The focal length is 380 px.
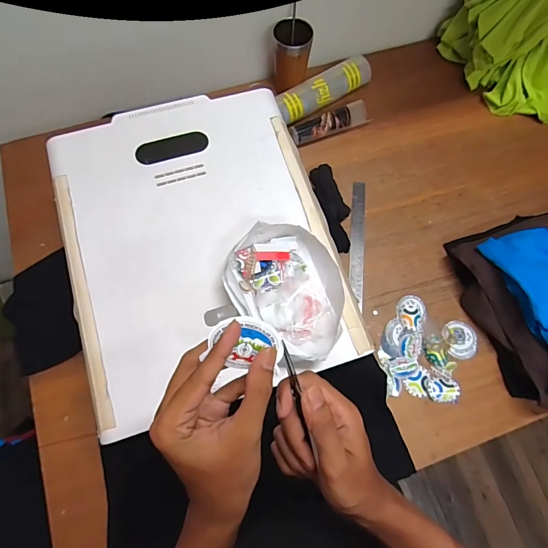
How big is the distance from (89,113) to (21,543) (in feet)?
3.72

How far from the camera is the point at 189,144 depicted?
0.64 m

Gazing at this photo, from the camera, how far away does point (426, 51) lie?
96.6cm

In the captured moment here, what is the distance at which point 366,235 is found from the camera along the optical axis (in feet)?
2.59

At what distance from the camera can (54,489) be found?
2.023 ft

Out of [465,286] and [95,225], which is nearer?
[95,225]

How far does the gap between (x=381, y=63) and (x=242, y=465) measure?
38.27 inches

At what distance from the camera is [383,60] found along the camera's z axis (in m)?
0.94

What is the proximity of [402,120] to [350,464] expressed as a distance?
0.81 meters

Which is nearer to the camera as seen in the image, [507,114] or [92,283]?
[92,283]

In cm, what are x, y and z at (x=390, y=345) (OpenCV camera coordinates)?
(22.2, 13.5, 72.1)

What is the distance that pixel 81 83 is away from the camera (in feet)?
3.61

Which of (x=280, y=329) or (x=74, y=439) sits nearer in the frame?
(x=280, y=329)

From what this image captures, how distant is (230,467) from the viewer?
0.27 metres

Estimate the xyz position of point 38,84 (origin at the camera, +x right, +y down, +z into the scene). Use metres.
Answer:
(-0.655, -0.528, 1.060)

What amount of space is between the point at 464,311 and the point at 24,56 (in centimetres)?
125.3

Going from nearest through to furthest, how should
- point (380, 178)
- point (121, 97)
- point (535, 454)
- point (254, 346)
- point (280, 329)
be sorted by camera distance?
1. point (254, 346)
2. point (280, 329)
3. point (380, 178)
4. point (121, 97)
5. point (535, 454)

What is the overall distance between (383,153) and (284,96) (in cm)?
25.3

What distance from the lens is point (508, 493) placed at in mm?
1380

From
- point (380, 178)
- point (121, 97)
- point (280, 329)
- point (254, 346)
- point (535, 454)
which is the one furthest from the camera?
point (535, 454)

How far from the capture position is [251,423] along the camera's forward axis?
27.7 centimetres

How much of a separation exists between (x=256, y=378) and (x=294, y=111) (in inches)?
27.83

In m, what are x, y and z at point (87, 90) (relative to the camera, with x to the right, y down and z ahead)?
(-0.544, -0.538, 1.112)
